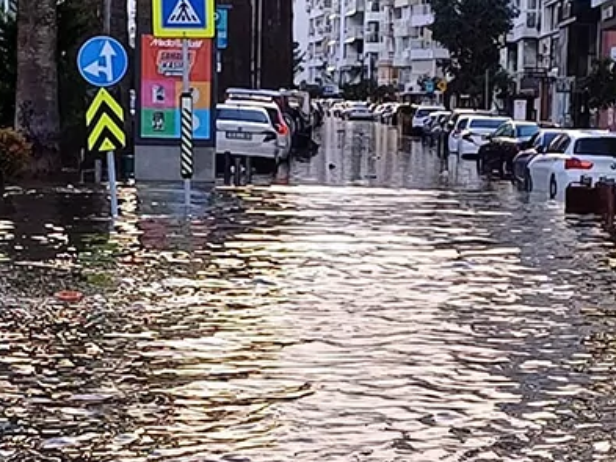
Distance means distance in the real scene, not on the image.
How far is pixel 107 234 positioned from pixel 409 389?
13214 mm

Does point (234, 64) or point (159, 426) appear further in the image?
point (234, 64)

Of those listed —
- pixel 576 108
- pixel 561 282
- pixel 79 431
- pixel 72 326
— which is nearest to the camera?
pixel 79 431

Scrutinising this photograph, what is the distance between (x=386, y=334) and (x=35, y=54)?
21551 millimetres

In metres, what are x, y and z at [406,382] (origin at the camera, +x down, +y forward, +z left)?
(1.03, 12.86, -0.67)

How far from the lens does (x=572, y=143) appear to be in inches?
1559

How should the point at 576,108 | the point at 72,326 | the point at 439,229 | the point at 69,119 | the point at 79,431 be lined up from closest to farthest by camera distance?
the point at 79,431
the point at 72,326
the point at 439,229
the point at 69,119
the point at 576,108

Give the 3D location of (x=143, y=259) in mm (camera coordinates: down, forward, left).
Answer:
(324, 21919, 1874)

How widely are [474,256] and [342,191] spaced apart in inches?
578

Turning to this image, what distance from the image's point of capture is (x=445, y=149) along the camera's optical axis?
6667cm

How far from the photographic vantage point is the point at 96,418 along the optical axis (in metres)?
11.3

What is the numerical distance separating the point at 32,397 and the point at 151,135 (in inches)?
1046

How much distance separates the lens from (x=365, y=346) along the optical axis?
48.3 feet

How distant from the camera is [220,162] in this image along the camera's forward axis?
151 ft

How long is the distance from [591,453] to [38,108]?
89.3 ft

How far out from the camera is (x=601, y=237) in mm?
27415

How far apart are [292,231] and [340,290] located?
8.18 metres

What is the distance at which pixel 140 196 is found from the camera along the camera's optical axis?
34073 mm

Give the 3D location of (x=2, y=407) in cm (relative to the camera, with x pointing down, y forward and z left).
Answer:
(107, 1165, 185)

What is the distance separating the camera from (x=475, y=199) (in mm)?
37519

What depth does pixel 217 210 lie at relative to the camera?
31125mm

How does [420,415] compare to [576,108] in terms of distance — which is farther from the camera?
[576,108]
